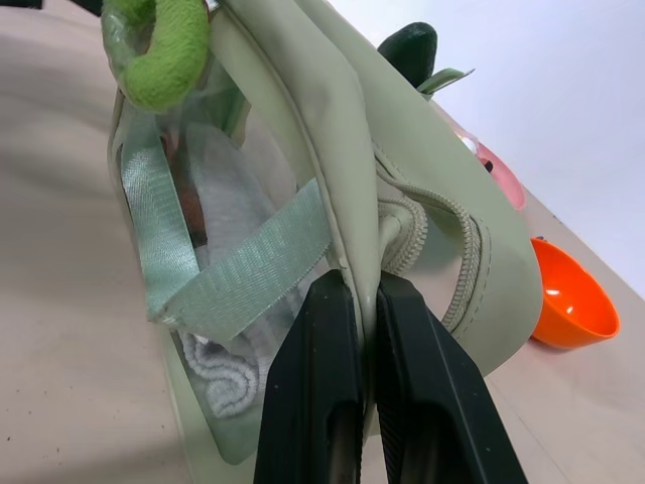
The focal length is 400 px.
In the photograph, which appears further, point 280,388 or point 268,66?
point 268,66

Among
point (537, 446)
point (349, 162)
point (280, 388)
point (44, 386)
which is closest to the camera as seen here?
point (280, 388)

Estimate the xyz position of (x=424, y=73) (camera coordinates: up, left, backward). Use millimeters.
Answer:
(154, -98, -363)

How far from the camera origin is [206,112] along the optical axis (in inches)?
7.32

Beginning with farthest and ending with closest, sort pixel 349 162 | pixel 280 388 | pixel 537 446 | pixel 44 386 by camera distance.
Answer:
pixel 537 446 → pixel 44 386 → pixel 349 162 → pixel 280 388

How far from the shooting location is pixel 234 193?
181 mm

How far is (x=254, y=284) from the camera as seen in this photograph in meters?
0.104

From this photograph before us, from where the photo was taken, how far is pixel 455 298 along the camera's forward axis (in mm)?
97

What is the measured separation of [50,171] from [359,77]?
22.1cm

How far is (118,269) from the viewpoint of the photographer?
0.727 feet

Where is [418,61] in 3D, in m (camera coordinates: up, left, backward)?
(0.160, -0.090, -0.351)

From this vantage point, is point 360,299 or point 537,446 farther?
point 537,446

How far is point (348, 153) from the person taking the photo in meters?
0.097

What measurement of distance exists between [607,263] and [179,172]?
62.8 cm

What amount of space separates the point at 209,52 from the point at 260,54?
0.026m

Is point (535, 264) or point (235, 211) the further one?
point (235, 211)

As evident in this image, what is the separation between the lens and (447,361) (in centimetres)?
6.6

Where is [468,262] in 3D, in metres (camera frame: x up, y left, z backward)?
(-0.005, -0.036, -0.096)

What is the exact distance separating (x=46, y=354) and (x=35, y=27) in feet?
1.020

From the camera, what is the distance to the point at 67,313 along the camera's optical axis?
193mm

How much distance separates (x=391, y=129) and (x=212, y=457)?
0.148 meters

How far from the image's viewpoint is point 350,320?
0.071 metres

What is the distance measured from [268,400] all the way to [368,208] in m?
0.047
